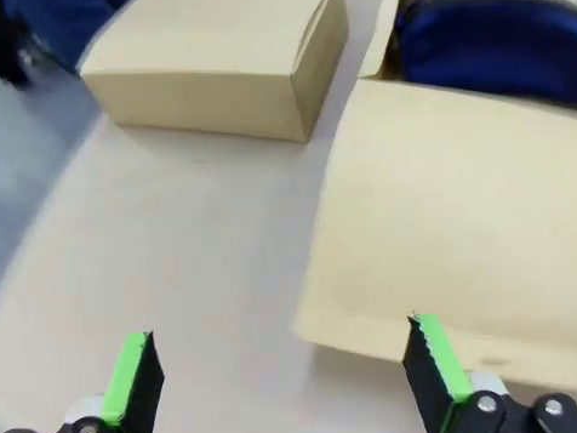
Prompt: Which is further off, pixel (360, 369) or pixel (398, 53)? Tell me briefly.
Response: Of the two, pixel (360, 369) and pixel (398, 53), the farther is pixel (398, 53).

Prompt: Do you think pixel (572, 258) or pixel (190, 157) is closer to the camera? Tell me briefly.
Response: Of pixel (572, 258) and pixel (190, 157), nearest the camera position is pixel (572, 258).

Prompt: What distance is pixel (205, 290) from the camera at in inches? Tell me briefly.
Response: Relative to the camera, pixel (205, 290) sits at a depth of 14.0 inches.

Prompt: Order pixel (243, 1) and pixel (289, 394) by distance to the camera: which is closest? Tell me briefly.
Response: In the comparison between pixel (243, 1) and pixel (289, 394), the closer to the camera is pixel (289, 394).

